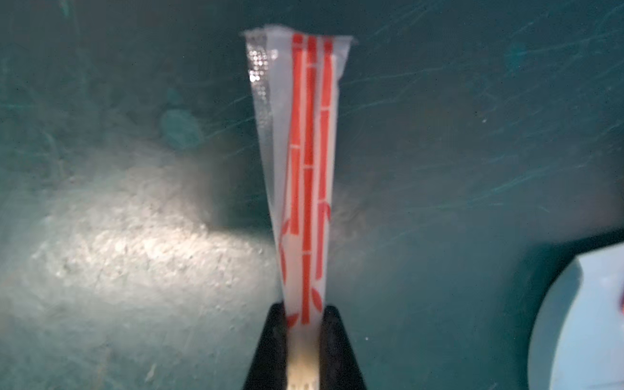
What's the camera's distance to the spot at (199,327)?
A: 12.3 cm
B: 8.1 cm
A
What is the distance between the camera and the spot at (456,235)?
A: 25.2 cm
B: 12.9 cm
B
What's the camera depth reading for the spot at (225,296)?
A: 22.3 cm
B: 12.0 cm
B
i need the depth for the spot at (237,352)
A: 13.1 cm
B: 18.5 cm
A
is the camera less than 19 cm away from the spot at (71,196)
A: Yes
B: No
A
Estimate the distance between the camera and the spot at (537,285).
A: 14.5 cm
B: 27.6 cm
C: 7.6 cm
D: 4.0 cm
A
